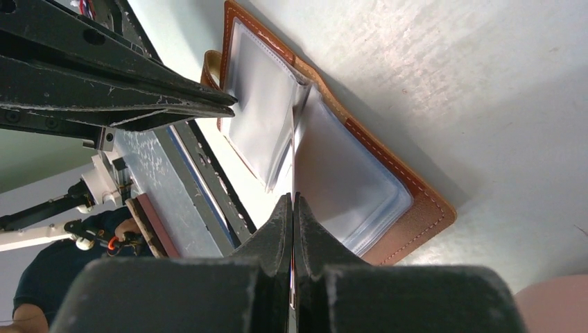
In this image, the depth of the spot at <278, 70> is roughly 6.1 in.
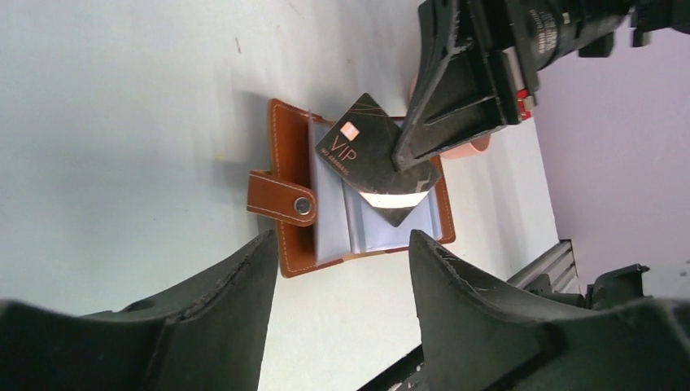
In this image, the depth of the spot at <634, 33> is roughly 9.0 in.
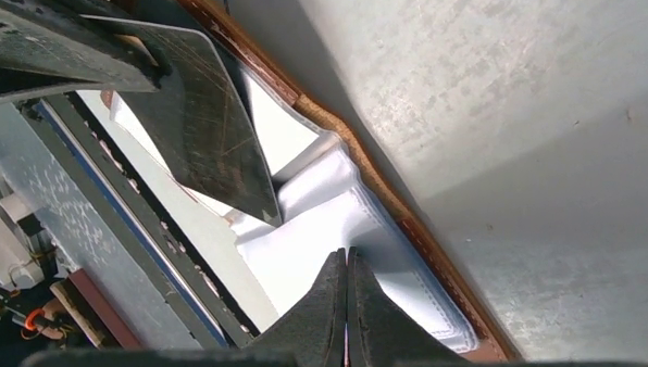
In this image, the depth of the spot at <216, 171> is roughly 6.6 in.
